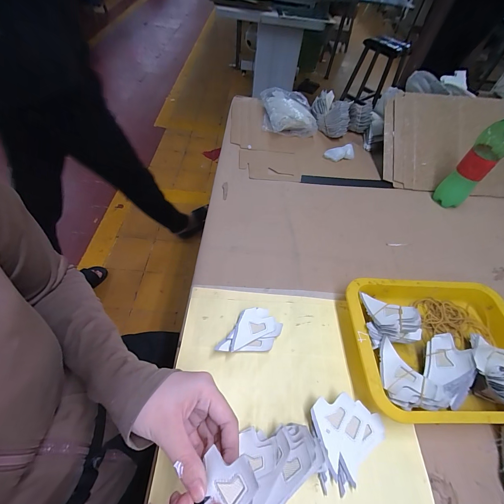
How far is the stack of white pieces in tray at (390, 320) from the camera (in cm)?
40.5
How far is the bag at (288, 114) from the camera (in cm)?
74.7
